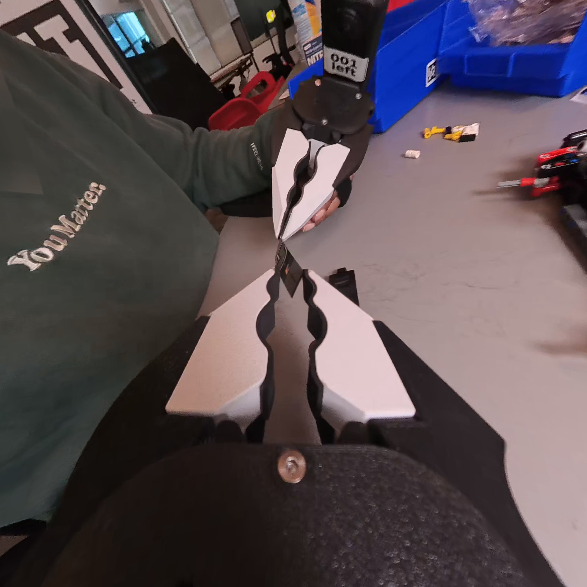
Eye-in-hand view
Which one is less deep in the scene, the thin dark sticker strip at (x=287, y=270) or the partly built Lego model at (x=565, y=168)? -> The thin dark sticker strip.
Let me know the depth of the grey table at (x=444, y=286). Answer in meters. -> ~0.193 m.
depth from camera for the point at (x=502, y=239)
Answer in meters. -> ~0.198 m.
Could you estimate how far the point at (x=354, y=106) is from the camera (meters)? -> ~0.228 m.
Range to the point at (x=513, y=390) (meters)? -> ~0.138 m.
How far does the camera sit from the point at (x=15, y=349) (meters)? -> ~0.180 m.
